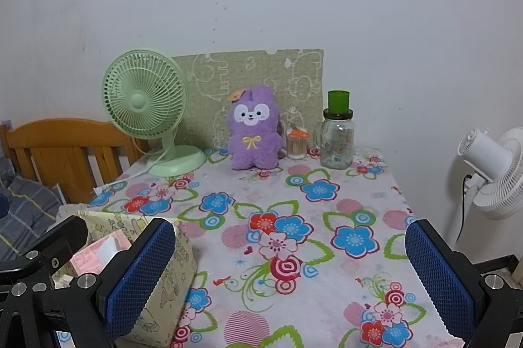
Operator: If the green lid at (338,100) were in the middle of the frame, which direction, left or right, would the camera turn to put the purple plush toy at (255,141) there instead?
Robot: Left.
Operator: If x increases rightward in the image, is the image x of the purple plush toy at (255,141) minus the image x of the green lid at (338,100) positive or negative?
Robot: Negative.
